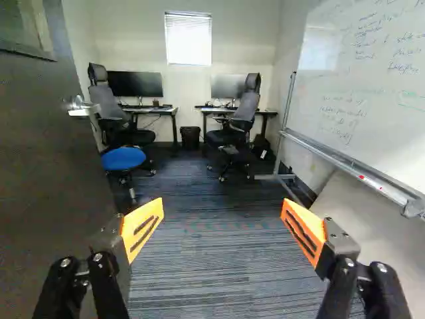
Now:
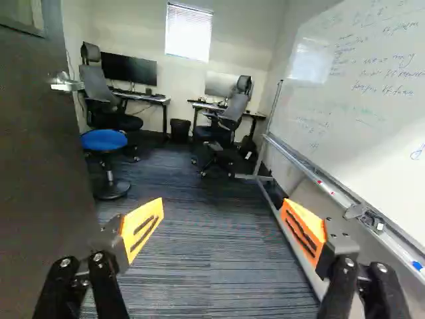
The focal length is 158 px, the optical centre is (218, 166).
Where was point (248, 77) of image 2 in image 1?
[257, 74]
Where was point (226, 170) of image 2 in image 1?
[244, 173]
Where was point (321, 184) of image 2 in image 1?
[364, 179]
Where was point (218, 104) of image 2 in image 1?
[226, 106]
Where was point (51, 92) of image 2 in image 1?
[69, 117]
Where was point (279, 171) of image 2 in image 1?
[301, 167]
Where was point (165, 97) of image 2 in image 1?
[172, 106]
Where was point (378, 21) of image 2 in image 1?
out of view
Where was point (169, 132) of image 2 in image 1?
[179, 141]
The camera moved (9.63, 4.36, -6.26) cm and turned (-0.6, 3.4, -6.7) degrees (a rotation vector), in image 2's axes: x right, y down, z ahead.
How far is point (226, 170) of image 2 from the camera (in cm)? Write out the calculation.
Same point in image 1: (244, 173)
Lens distortion: small
Corrected for the turn = (244, 173) rotated by (0.6, -3.4, 6.7) degrees = (234, 174)
Parallax in x = 234 - 226 = 8 px, too small to triangulate
Depth: about 229.5 cm
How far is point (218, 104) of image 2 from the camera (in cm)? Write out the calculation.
Same point in image 1: (226, 106)
Lens distortion: small
Corrected for the turn = (226, 106) rotated by (0.6, -3.4, 6.7) degrees = (224, 105)
Parallax in x = 224 - 218 = 6 px, too small to triangulate
Depth: about 293.1 cm
